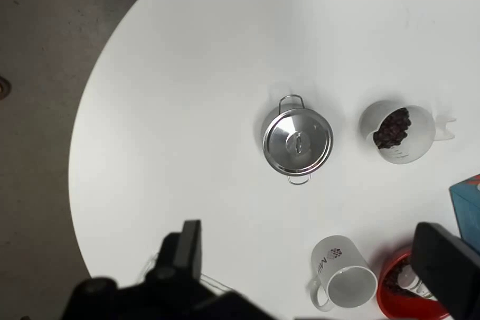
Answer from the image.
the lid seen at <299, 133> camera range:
0.556 m
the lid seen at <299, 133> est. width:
0.097 m
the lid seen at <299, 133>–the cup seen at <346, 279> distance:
0.281 m
